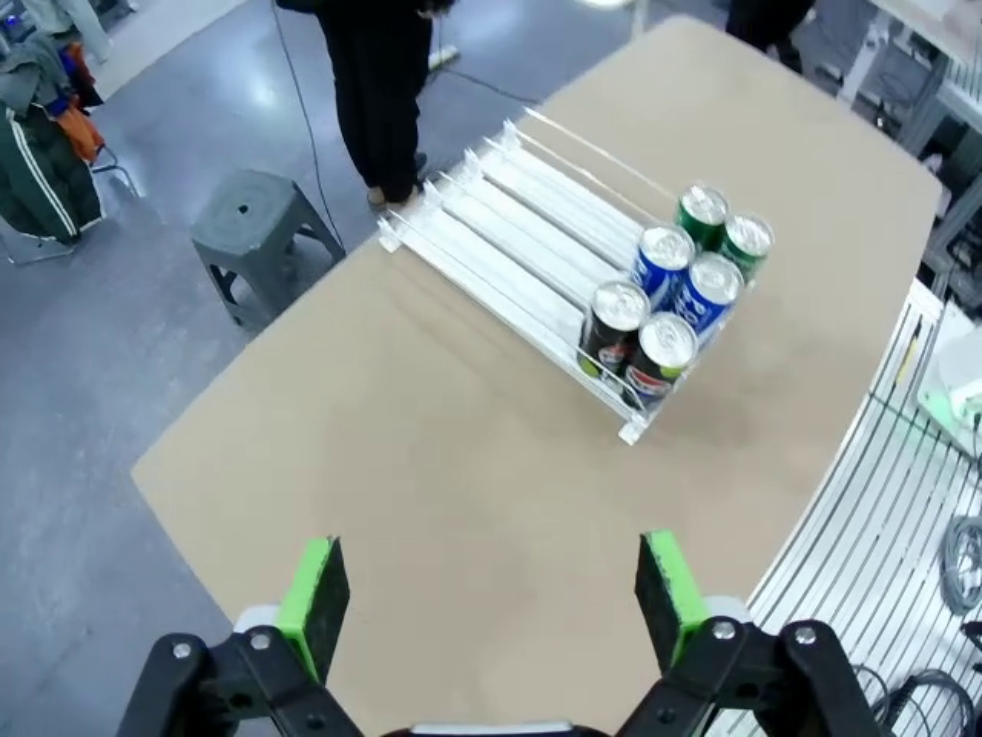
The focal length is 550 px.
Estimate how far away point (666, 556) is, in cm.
12.0
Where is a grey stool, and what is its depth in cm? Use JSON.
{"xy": [250, 221], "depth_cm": 126.7}
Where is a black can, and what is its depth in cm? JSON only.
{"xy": [619, 306], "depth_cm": 47.7}
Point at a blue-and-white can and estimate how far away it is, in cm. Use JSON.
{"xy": [711, 287], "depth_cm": 46.2}
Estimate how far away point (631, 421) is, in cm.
55.6
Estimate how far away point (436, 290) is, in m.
0.628
